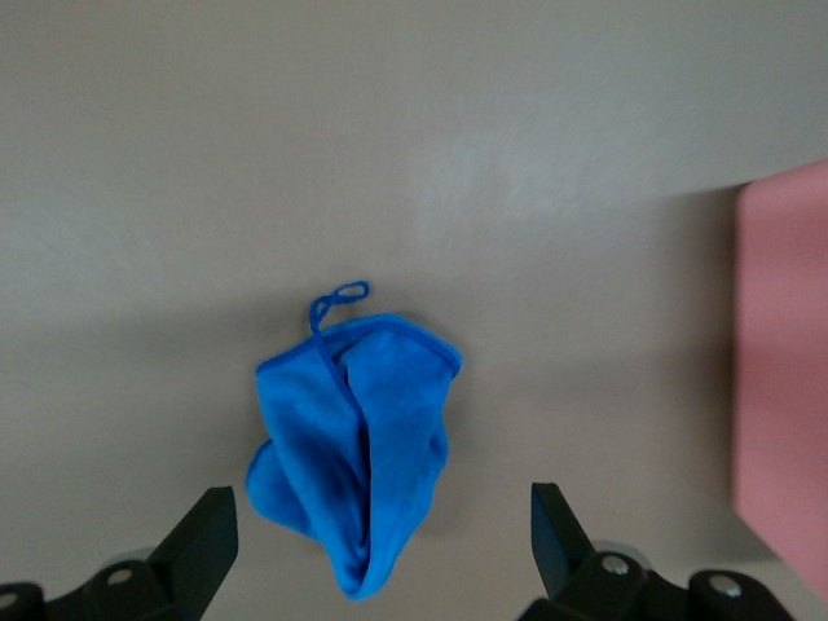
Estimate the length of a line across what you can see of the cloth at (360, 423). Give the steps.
Actual size ~ 13.3 cm
Edges: (284, 525), (429, 333)
Size in pixels = sqrt((429 - 284)**2 + (525 - 333)**2) = 241 px
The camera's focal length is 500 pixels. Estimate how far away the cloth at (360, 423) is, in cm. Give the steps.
Depth = focal length * actual size / size in pixels = 500 * 13.3 / 241 = 27.6 cm
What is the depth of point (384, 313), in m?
0.300
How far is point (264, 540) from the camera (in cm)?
31.9
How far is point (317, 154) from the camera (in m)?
0.288
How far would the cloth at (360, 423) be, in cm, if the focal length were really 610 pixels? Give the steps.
Depth = focal length * actual size / size in pixels = 610 * 13.3 / 241 = 33.7 cm
